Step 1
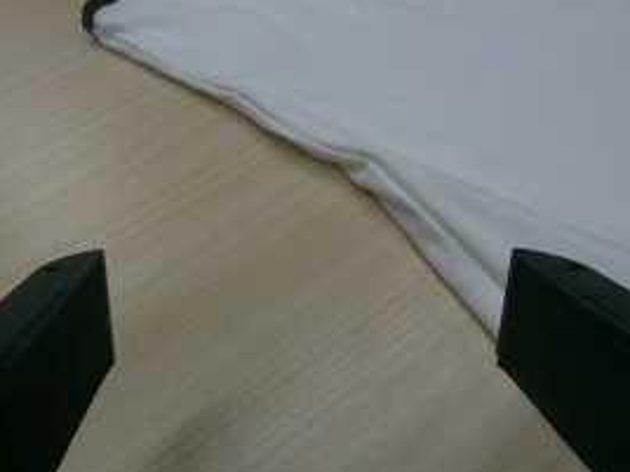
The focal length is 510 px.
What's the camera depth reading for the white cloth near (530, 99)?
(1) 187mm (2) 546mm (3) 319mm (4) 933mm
1
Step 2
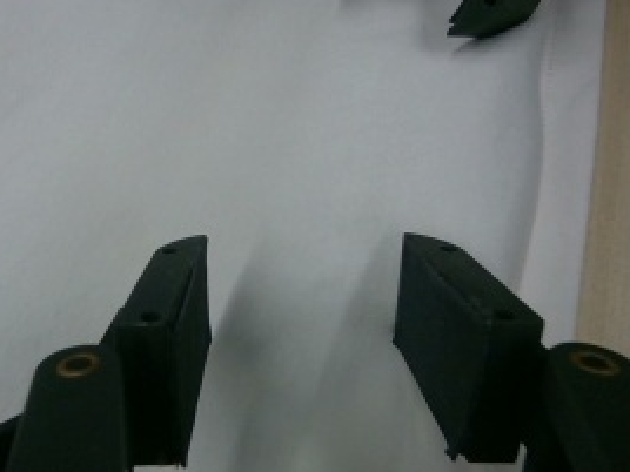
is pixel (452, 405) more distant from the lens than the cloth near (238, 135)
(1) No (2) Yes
1
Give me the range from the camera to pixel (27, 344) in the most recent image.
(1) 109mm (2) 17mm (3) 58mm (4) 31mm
1
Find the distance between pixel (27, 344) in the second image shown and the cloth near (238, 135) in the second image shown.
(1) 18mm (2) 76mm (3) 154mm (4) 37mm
2
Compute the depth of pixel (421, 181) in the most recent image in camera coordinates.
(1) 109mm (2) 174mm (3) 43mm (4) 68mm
1
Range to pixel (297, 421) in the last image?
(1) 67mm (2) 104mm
2
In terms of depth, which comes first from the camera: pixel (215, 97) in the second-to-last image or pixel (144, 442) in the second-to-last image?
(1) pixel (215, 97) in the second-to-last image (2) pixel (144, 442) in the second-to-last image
2
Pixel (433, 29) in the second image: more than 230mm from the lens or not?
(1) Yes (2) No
2
